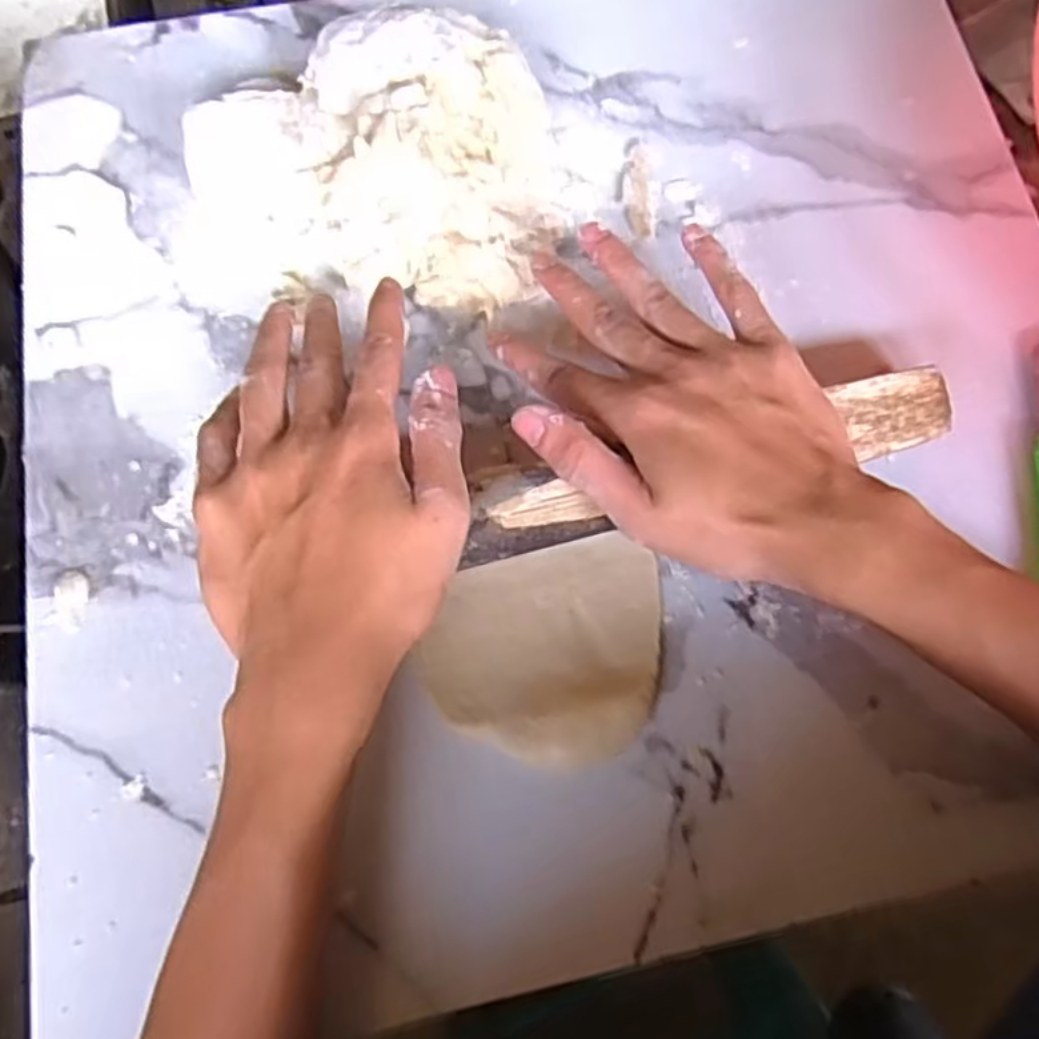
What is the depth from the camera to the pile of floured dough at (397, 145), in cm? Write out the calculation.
Opposite edges: (186, 170), (562, 170)
Real size across the view: about 17.6 cm
Size in pixels = 562 - 186 = 376 px
Focal length: about 880 px
Distance = focal length * real size / size in pixels = 880 * 17.6 / 376 = 41.2 cm
